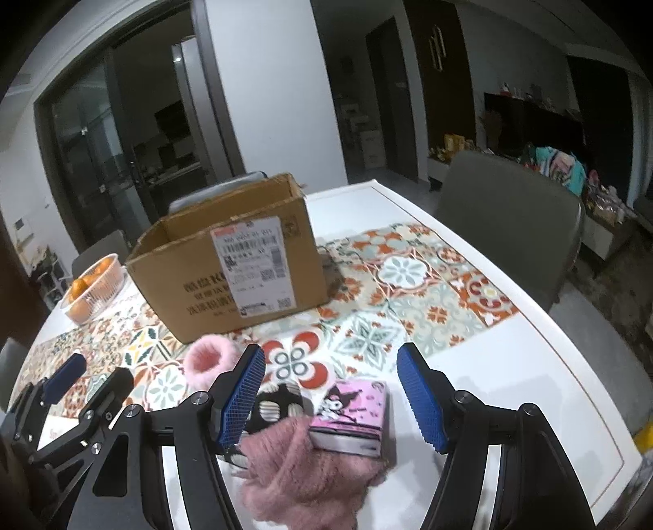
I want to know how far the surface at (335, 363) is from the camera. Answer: approximately 25.9 cm
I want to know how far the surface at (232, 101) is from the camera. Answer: approximately 104.5 cm
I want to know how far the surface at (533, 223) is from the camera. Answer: approximately 29.4 cm
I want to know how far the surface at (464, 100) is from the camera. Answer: approximately 183.0 cm
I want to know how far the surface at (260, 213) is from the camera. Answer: approximately 23.6 cm
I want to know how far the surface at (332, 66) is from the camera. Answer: approximately 267.7 cm
